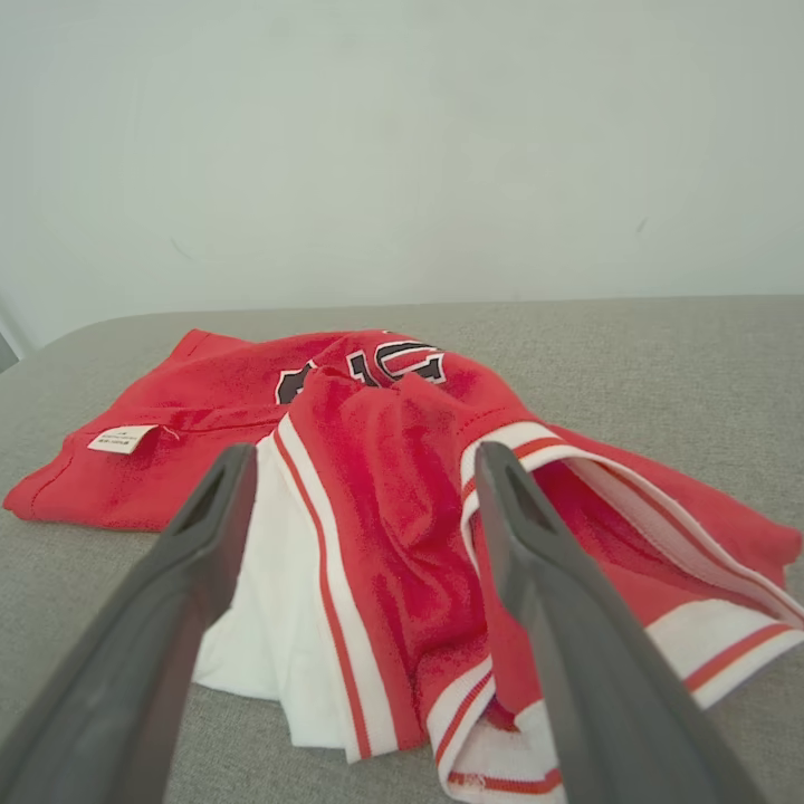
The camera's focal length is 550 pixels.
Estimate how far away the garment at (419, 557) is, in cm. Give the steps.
True size: about 13.1 cm
Edges: (320, 745), (509, 389)
Size in pixels = sqrt((509 - 320)^2 + (745 - 389)^2) = 403 px
Distance = focal length * true size / size in pixels = 550 * 13.1 / 403 = 17.9 cm
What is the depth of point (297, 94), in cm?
54.2
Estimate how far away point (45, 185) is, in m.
0.746
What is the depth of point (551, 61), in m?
0.446
